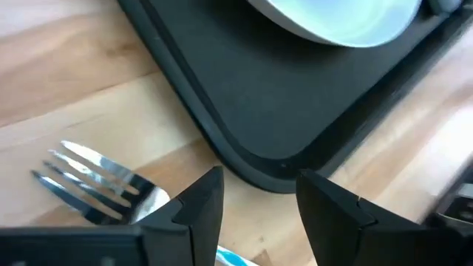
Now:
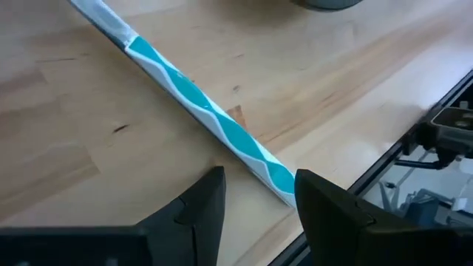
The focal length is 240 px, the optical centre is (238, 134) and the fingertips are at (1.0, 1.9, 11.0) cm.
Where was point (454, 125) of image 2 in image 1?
[459, 217]
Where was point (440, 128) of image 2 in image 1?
[448, 220]
